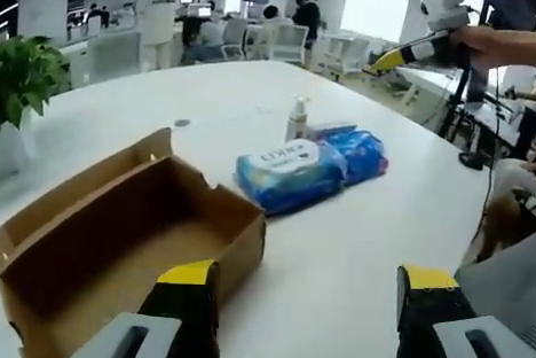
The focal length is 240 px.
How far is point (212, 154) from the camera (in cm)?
44.2
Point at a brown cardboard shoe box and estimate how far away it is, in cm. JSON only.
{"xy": [163, 205], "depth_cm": 28.4}
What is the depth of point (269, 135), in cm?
53.5
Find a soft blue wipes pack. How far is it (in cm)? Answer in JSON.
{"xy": [296, 174], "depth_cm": 33.8}
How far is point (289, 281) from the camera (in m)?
0.26
